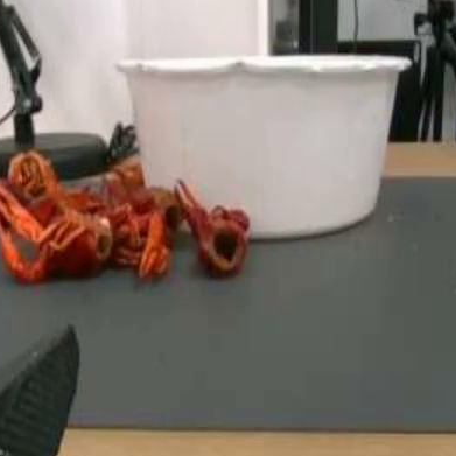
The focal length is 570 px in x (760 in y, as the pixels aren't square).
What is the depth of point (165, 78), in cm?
37.3
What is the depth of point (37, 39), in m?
0.771
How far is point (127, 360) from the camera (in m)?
0.253
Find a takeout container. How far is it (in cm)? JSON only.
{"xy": [273, 135], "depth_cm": 36.6}
